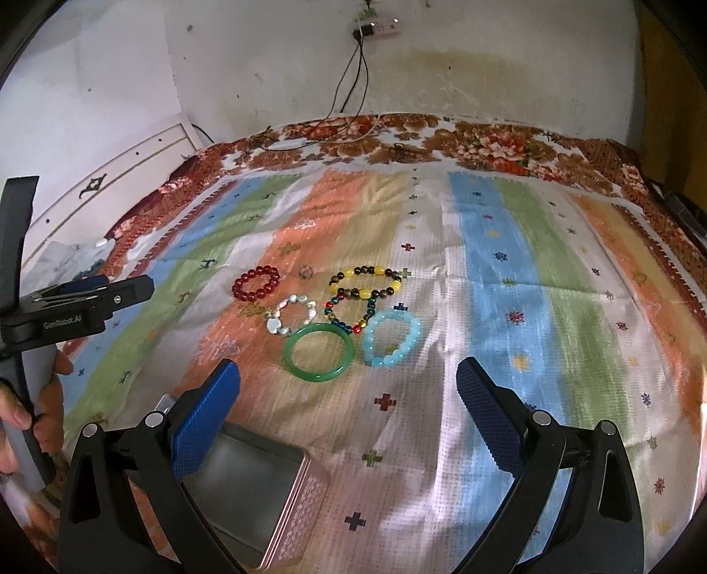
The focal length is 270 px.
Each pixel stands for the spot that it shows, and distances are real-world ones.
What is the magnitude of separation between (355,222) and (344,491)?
1.334ft

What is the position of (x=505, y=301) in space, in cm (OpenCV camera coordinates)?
(18.8, 1.5, 29.8)

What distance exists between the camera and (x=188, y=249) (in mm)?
483

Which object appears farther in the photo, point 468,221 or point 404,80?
point 404,80

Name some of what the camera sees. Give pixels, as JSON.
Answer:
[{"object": "green bangle", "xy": [318, 350]}]

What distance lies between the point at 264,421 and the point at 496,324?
26.5 cm

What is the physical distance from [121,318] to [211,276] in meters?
0.204

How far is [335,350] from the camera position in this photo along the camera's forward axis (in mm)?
283

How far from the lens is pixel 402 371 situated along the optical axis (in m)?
0.255

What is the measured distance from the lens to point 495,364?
0.801 ft

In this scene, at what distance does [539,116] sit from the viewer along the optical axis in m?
0.686

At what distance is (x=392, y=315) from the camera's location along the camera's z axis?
30.5 cm

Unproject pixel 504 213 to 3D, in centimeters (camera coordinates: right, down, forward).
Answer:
(28.9, -14.3, 44.6)

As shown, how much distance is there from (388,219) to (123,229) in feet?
2.666

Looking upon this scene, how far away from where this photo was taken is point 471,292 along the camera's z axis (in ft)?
1.028

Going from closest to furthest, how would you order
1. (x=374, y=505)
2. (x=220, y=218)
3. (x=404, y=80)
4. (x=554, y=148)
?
1. (x=374, y=505)
2. (x=220, y=218)
3. (x=554, y=148)
4. (x=404, y=80)

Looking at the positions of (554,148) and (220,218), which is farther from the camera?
(554,148)

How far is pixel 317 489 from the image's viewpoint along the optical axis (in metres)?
0.151
